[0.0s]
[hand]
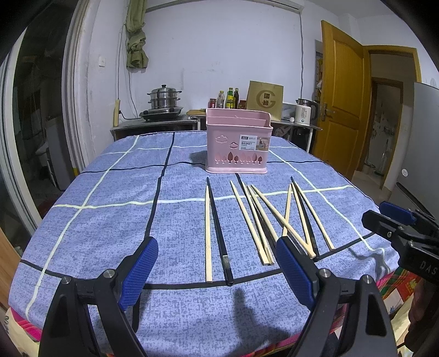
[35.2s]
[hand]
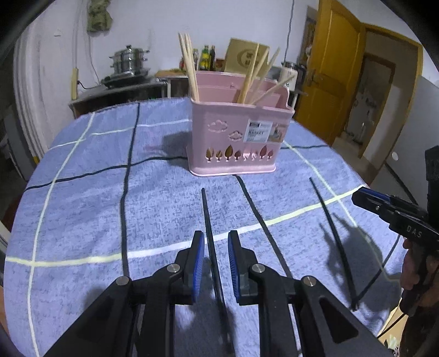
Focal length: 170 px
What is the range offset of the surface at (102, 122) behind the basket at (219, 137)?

around 5.6 inches

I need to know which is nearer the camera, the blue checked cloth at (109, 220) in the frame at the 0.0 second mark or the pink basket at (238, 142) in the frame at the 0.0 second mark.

the blue checked cloth

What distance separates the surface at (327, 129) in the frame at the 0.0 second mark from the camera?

around 52.8 inches

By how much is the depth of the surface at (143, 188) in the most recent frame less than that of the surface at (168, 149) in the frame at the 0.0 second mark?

12.0 inches

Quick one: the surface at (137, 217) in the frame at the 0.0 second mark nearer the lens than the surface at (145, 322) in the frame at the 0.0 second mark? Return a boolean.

false

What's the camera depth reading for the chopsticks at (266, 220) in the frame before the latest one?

around 9.5 inches

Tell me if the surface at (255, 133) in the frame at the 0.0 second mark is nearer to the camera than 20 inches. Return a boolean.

true

